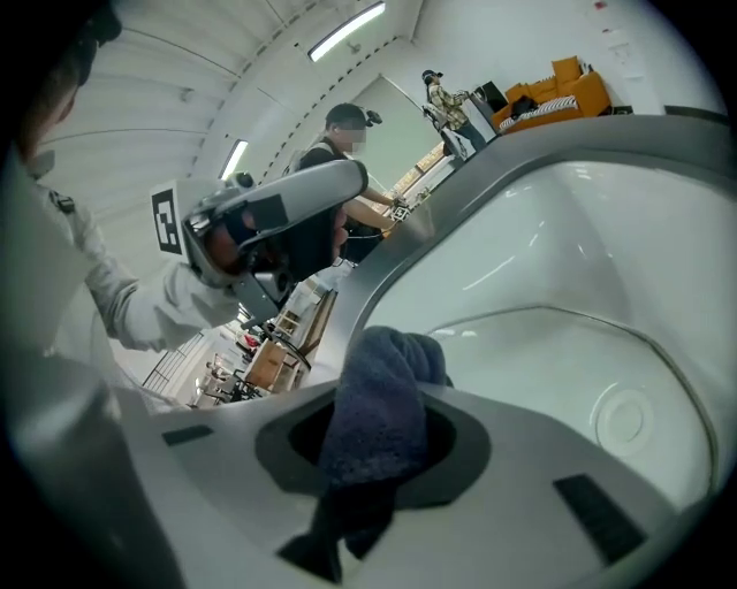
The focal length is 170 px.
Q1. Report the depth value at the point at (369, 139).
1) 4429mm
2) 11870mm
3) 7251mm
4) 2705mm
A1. 4

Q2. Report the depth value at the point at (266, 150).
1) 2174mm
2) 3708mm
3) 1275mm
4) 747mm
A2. 1

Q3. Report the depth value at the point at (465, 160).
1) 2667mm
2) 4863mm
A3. 1

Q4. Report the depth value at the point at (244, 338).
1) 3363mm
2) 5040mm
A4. 2

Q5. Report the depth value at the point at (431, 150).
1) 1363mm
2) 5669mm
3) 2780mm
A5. 3

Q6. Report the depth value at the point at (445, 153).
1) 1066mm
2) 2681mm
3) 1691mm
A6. 2

